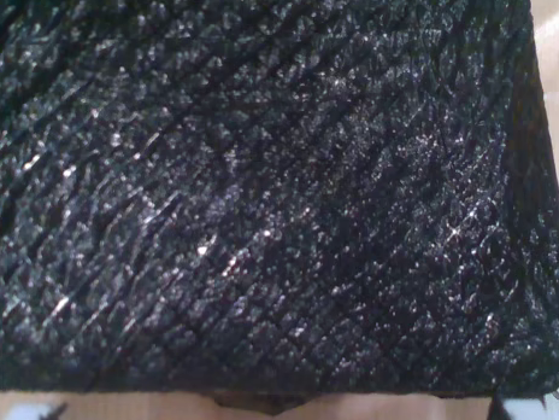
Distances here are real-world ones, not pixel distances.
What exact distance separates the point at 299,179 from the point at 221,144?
2.6 centimetres

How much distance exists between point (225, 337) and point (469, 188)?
0.303 ft

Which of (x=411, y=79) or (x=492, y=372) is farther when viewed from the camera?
(x=411, y=79)

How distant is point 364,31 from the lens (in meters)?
0.25

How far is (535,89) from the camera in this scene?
0.871 feet

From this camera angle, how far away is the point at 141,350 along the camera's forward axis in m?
0.21

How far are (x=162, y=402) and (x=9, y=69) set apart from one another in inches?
5.56

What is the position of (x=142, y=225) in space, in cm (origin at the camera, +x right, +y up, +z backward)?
(-4.0, -0.4, -21.4)

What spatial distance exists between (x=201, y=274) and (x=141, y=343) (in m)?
0.03

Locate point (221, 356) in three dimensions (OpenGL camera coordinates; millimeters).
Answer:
(-17, -42, -210)

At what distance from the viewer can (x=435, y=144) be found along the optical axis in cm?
24.1

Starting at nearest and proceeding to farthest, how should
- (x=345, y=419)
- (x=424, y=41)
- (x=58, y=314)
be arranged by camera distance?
1. (x=58, y=314)
2. (x=424, y=41)
3. (x=345, y=419)

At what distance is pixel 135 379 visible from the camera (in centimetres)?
20.7

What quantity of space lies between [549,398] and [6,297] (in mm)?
223

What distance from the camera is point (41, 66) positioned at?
0.22m

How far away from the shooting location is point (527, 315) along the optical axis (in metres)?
0.23

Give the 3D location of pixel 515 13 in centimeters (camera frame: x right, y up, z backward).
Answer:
(8.8, 7.3, -27.5)

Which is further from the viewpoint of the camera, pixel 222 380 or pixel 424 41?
pixel 424 41

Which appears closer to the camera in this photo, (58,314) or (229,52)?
(58,314)

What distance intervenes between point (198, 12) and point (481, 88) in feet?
0.33

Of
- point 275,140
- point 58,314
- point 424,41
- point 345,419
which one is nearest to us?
point 58,314

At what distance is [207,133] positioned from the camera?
0.743 ft

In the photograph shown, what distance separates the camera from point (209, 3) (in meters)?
0.24
